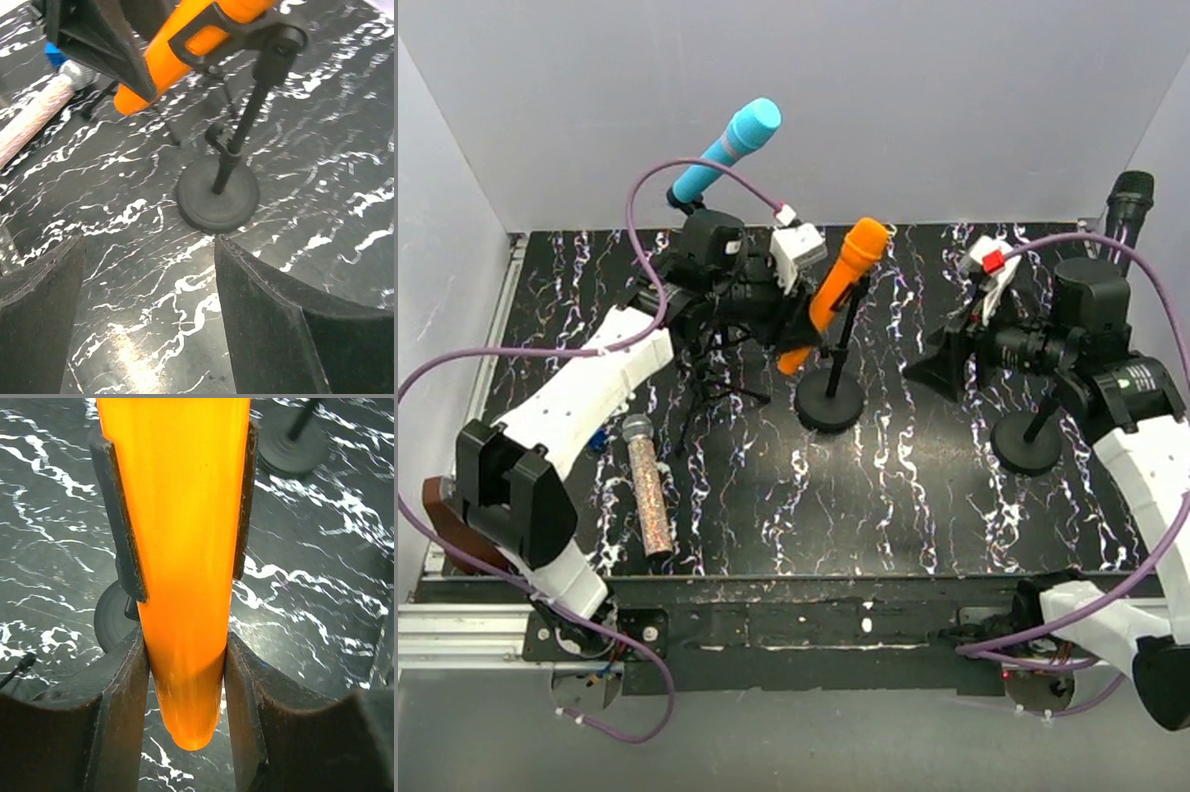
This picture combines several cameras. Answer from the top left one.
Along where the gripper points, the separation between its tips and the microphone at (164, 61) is 4.9 in.
